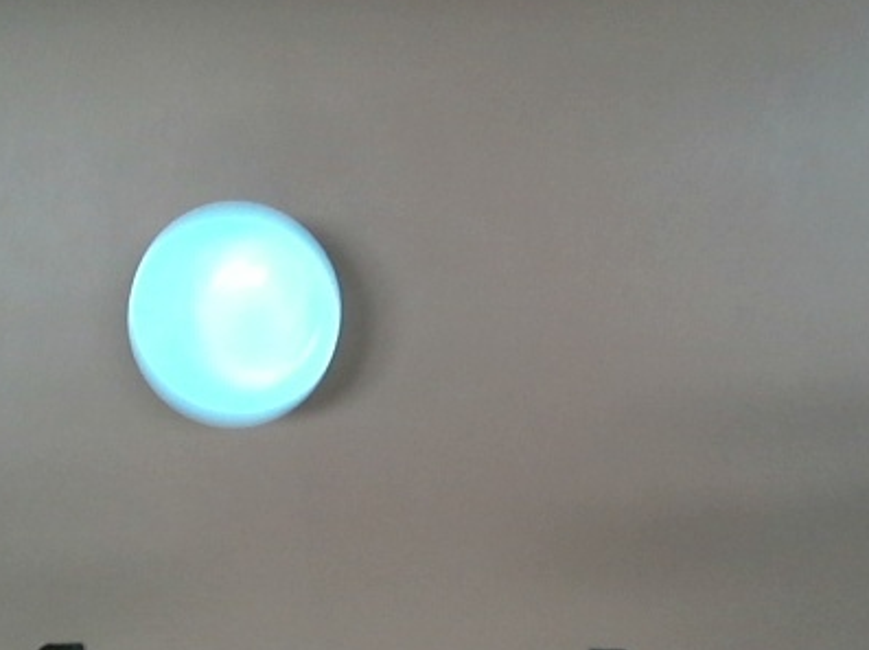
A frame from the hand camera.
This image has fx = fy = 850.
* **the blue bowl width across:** 0.124 meters.
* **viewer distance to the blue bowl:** 0.510 meters.
